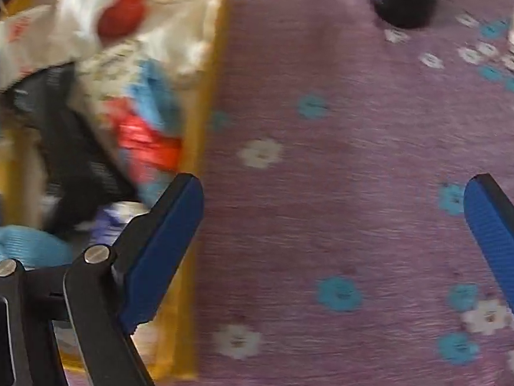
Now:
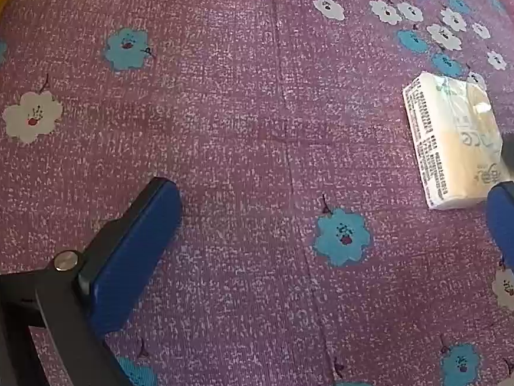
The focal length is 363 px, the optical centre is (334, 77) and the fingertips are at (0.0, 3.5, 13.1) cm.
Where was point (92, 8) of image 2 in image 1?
[280, 84]
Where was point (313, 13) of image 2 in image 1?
[421, 66]
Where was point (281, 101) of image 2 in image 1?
[411, 126]
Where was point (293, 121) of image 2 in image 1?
[420, 137]
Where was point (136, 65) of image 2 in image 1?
[321, 115]
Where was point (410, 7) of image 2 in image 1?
[487, 46]
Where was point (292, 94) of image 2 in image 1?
[417, 121]
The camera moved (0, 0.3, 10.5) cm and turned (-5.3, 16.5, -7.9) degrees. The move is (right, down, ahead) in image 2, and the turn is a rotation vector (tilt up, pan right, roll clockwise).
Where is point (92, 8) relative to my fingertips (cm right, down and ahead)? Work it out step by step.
In image 1: (280, 84)
Lens distortion: too large to triangulate
Depth by eye ~ 14.0 cm
Right of the camera ~ -11.4 cm
Down from the camera ~ -3.2 cm
Offset = (right, down, depth) - fingertips = (-11.4, -3.2, 14.0) - (0.0, 3.5, 13.1) = (-11.4, -6.7, 0.9) cm
Is that point where the fingertips would close? no
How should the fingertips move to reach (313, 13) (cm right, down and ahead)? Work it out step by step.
In image 1: (421, 66)
Lens distortion: small
With the camera's turn undone = (421, 66) rotated by (5.3, -16.5, 7.9) degrees = (318, 38)
Disparity in y = 38 - 13 = 25 px
Pixels from centre = 38 - 77 = -39 px
Depth = (focal length * move down - pixels from centre * move ahead) / disparity = (363 * 0.3 - (-39) * 10.5) / 25 = (108.9 - (-409.5)) / 25 = 518.4 / 25 = 20.7 cm
Right of the camera = (x - centre x) * depth / focal length = (313 - 334) * 20.7 / 363 = -1.2 cm
Down from the camera = (y - centre y) * depth / focal length = (13 - 77) * 20.7 / 363 = -3.6 cm
Offset = (right, down, depth) - fingertips = (-1.2, -3.6, 20.7) - (0.0, 3.5, 13.1) = (-1.2, -7.1, 7.6) cm
Is that point where the fingertips would close? no
